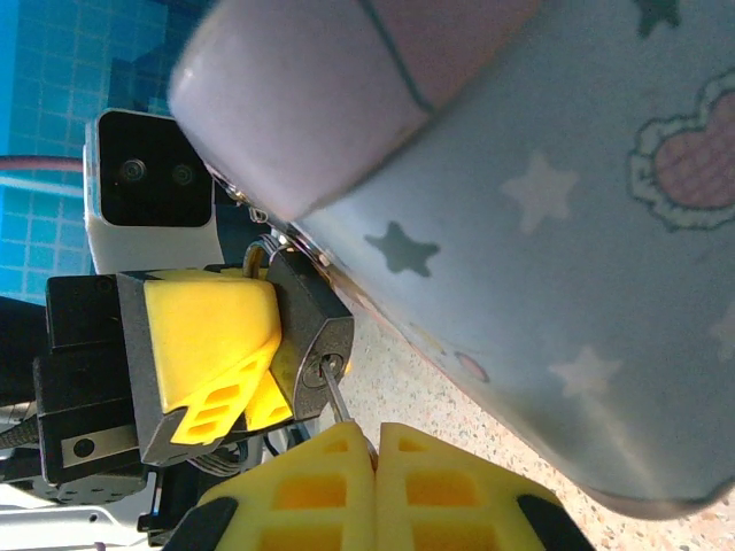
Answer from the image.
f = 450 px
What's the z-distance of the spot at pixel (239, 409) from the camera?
Seen from the camera, the spot at pixel (239, 409) lies at a depth of 0.131 metres.
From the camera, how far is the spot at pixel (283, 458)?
Seen from the camera, the spot at pixel (283, 458) lies at a depth of 0.075 metres.
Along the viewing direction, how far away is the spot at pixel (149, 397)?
The spot at pixel (149, 397) is at a depth of 0.117 metres.
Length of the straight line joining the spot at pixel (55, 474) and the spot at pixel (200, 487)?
The spot at pixel (55, 474) and the spot at pixel (200, 487) are 0.297 metres apart.
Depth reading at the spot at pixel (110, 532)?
In camera coordinates, the spot at pixel (110, 532) has a depth of 0.370 metres.
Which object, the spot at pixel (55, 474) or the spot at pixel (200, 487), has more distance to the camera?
Of the spot at pixel (55, 474) and the spot at pixel (200, 487), the more remote from the camera is the spot at pixel (200, 487).
